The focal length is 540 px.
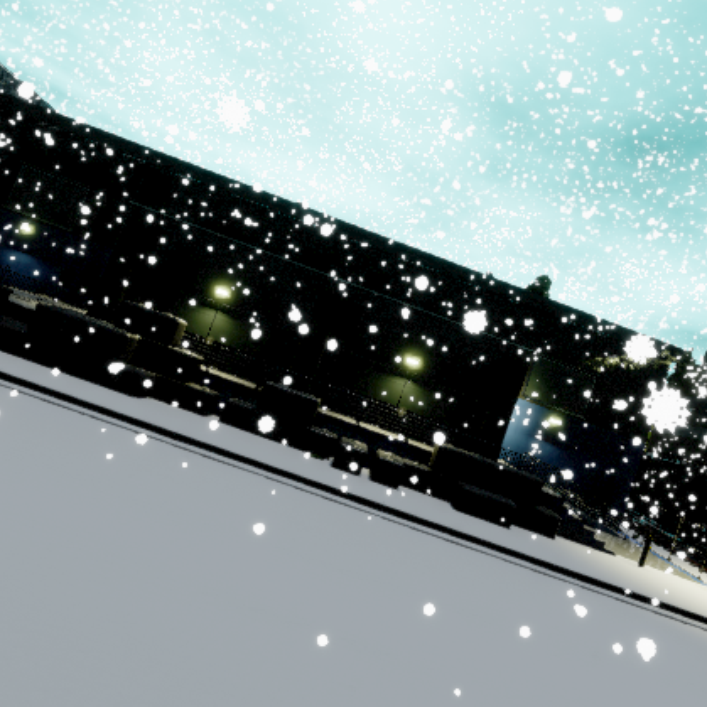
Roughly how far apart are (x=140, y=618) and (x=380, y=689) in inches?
114

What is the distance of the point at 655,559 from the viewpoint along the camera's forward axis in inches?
903

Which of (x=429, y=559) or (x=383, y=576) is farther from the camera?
(x=429, y=559)

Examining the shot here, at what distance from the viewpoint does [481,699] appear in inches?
275

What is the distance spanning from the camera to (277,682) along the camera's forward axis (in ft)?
19.8

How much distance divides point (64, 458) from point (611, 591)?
46.5 ft

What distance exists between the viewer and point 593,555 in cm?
1809

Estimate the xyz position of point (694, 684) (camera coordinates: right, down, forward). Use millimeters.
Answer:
(6650, 6434, 9936)

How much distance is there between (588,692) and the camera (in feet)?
26.7

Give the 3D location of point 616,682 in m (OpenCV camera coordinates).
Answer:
(4.52, 5.61, 8.86)

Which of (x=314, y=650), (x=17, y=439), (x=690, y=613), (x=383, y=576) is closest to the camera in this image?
(x=314, y=650)

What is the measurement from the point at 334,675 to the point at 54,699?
9.66 ft

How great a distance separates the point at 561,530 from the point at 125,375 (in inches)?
638

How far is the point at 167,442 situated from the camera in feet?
48.8

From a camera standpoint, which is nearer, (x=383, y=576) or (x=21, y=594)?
(x=21, y=594)

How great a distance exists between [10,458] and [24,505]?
2.13m

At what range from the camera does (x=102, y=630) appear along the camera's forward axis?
6.02 metres

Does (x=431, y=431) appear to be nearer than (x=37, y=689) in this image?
No

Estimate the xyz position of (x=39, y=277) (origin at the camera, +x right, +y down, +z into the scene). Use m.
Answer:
(-16.49, -4.05, 30.71)

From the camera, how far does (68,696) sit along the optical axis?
496cm

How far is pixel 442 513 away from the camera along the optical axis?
16545 millimetres

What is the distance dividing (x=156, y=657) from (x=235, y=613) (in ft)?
4.90

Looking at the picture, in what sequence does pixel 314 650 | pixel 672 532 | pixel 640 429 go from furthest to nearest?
pixel 672 532 → pixel 640 429 → pixel 314 650
